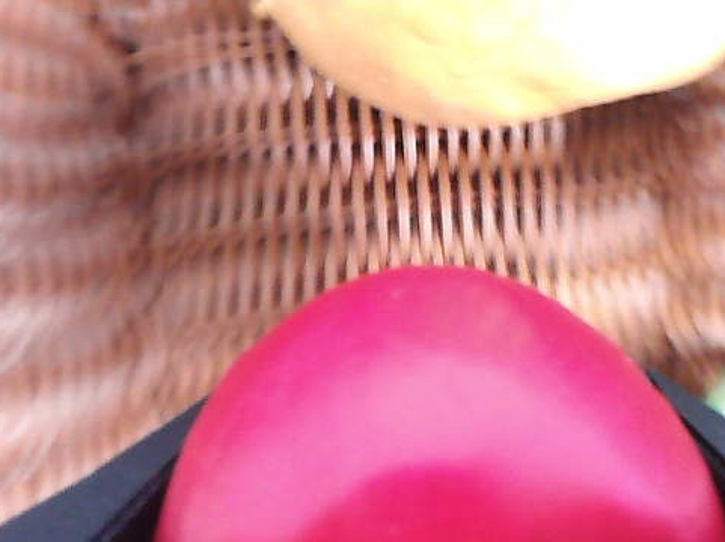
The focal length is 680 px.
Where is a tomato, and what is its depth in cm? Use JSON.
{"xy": [431, 431], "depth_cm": 7.1}
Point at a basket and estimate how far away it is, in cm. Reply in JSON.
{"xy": [168, 182], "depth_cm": 17.3}
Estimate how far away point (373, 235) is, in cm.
17.9
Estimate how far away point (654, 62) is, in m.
0.121
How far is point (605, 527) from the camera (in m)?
0.068
